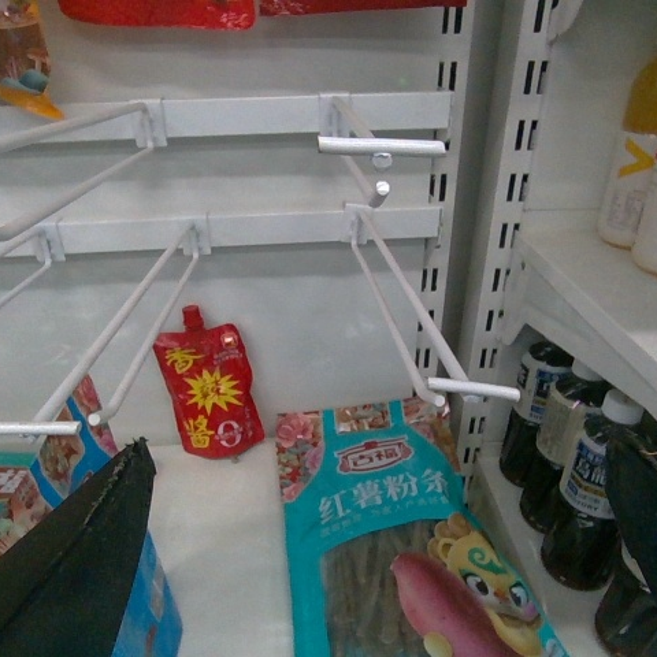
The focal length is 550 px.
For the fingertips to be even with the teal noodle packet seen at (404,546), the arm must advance 0.232 meters.
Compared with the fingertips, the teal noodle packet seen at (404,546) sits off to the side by 0.056 meters right.
